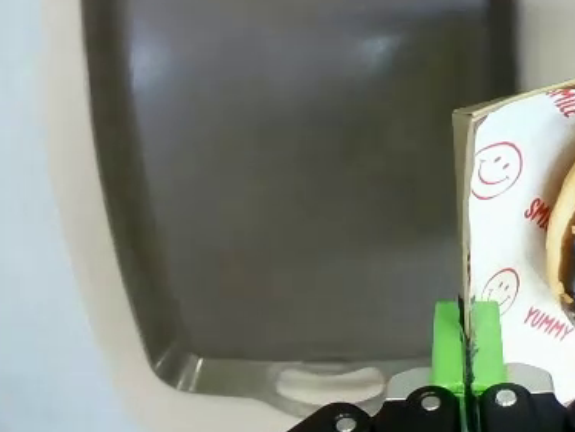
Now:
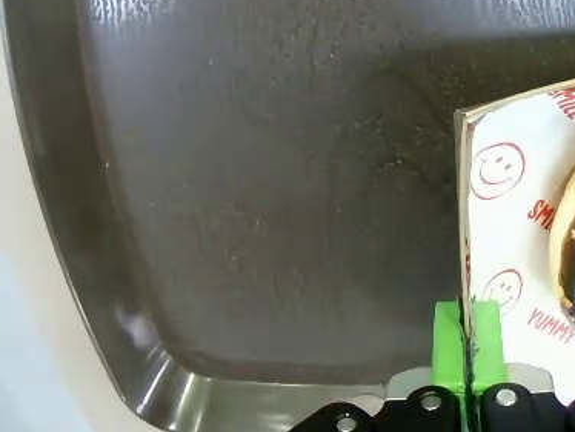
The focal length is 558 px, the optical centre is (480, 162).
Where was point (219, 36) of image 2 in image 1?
[211, 165]
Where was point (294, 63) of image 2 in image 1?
[248, 180]
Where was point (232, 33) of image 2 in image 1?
[218, 164]
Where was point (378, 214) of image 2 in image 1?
[292, 256]
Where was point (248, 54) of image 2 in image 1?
[225, 175]
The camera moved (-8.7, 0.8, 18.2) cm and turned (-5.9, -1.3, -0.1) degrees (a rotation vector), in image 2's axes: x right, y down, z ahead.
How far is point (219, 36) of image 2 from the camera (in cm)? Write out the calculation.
Match in image 1: (211, 165)
Lens distortion: too large to triangulate
Depth by eye ≈ 17.0 cm
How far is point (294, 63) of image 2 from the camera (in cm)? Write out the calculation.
Match in image 1: (248, 180)
Lens distortion: too large to triangulate
Depth by eye ≈ 17.7 cm
